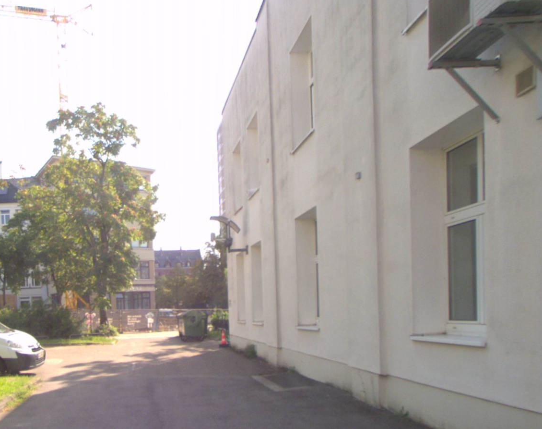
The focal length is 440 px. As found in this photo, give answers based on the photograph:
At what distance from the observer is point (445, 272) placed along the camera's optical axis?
5965 millimetres

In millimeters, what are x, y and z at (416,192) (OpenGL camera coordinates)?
(1589, 178, -6040)

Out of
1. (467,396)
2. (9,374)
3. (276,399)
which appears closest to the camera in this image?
(467,396)

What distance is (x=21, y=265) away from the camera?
24.1m

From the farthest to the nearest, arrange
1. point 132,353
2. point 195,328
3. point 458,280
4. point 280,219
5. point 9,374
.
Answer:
point 195,328 > point 132,353 > point 280,219 > point 9,374 > point 458,280

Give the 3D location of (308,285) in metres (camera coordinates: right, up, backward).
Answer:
(0.72, -1.48, -9.60)

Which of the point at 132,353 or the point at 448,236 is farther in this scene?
the point at 132,353

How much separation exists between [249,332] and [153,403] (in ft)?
22.9

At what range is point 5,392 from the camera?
682 cm

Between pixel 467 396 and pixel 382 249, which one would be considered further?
pixel 382 249

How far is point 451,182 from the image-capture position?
6.11 metres

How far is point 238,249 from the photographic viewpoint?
13.7 m

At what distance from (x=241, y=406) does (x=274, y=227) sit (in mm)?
5174

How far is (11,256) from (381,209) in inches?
891

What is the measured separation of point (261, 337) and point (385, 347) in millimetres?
6409

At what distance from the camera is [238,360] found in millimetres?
11459

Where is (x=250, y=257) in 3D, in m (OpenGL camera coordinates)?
(-0.65, -1.24, -13.43)

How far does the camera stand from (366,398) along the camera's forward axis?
6.53 meters

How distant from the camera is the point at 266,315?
38.3 feet

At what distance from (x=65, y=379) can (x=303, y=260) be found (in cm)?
633

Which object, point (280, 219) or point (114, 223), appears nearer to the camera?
point (280, 219)

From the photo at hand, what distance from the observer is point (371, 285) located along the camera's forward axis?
21.5 feet

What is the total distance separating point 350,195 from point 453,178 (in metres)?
1.46
